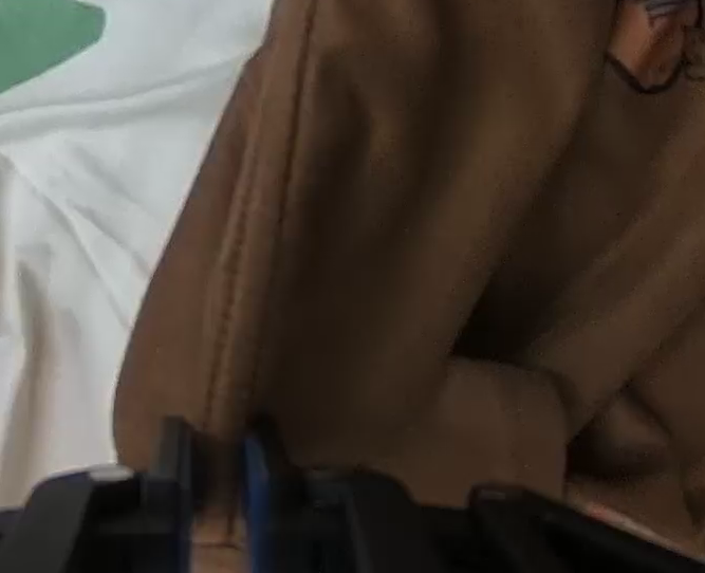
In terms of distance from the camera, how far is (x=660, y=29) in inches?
8.24

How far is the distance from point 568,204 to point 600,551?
0.151 metres

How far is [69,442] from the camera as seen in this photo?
238 mm

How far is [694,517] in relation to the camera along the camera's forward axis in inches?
8.44

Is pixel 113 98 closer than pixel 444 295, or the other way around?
pixel 444 295

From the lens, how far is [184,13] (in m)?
0.244

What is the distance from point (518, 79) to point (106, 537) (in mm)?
138

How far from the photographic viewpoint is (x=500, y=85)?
177 millimetres

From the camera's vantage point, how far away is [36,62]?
0.247 meters

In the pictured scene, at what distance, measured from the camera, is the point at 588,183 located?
0.724ft

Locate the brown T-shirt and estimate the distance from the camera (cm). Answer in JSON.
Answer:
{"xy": [589, 165], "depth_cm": 22.0}

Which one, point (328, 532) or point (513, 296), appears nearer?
point (328, 532)

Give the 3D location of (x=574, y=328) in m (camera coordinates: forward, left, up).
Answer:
(0.217, -0.064, -0.012)

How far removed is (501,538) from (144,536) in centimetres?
4.4

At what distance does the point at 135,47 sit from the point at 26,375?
0.384 ft

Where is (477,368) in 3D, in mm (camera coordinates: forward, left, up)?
(190, -31, -20)

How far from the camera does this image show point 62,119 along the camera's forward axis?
245 mm

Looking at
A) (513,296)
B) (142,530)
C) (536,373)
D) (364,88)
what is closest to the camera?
(142,530)
